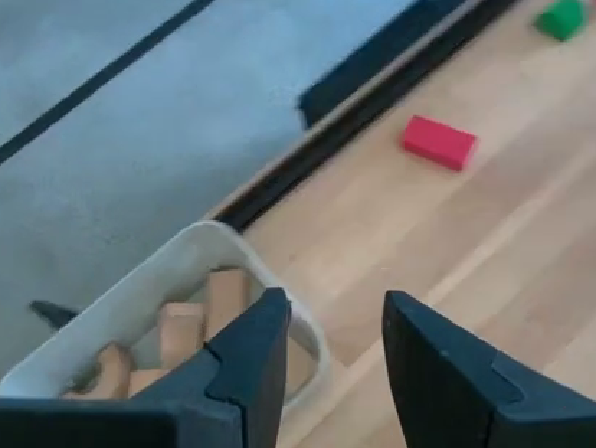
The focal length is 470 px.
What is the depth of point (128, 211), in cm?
142.0
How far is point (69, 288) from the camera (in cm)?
134.9
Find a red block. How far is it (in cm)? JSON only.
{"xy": [431, 139], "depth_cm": 40.6}
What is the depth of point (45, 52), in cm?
176.5
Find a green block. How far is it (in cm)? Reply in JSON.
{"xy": [563, 19], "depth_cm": 43.0}
